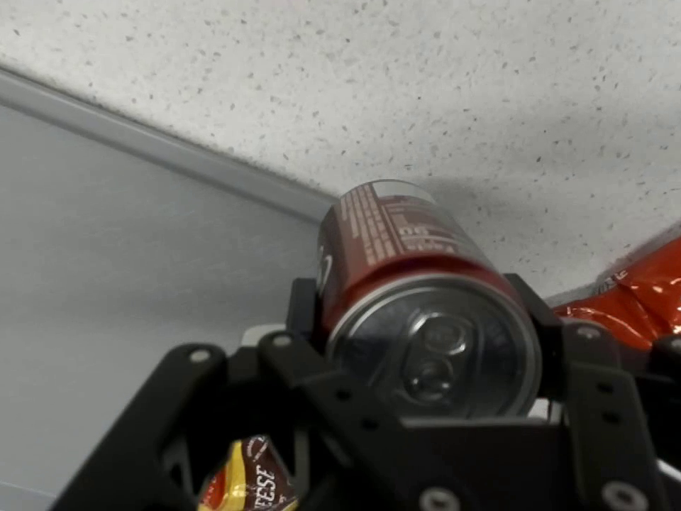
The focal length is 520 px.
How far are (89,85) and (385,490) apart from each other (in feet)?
0.782

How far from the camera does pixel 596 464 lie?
0.079 m

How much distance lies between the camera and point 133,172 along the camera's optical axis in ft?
0.845

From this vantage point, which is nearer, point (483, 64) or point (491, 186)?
point (483, 64)

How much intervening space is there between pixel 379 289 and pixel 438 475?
51 mm

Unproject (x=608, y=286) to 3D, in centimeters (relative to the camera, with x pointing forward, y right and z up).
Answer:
(29.6, 14.7, -1.7)

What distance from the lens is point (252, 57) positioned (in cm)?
23.7

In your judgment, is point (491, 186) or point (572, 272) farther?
point (572, 272)

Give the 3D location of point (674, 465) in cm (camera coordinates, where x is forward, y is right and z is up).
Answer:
(12.0, 7.4, -4.6)

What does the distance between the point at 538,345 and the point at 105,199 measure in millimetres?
221

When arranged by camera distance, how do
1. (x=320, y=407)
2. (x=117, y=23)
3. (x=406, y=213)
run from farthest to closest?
1. (x=117, y=23)
2. (x=406, y=213)
3. (x=320, y=407)

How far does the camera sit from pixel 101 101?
24.4 centimetres

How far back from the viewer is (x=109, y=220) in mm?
269

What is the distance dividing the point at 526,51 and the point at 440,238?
14.5cm

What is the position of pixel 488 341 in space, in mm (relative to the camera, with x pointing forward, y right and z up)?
(125, 35, -20)

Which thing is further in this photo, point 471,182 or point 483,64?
point 471,182

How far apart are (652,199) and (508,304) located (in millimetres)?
196

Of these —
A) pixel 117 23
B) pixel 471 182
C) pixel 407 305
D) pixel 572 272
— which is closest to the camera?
pixel 407 305

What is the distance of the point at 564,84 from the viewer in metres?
0.248

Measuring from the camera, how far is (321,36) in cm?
23.5

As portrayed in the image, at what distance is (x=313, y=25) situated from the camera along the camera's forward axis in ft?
0.762

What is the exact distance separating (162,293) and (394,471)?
0.240 metres

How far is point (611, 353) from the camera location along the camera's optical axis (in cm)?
12.1
